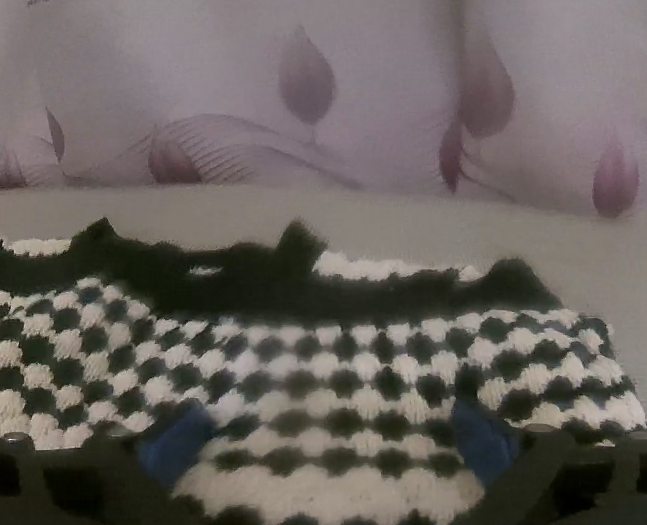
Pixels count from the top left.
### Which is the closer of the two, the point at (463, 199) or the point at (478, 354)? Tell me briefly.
the point at (478, 354)

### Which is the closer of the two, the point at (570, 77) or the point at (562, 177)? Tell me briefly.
the point at (570, 77)

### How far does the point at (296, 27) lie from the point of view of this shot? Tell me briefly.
Depth: 37 centimeters.

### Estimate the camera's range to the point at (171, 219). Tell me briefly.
36 centimeters, roughly.

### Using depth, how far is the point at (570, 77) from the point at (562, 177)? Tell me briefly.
Estimated: 9 centimeters.

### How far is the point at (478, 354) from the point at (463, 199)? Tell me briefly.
29 centimeters or so.

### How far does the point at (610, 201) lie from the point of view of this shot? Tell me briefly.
Estimated at 38 centimeters.

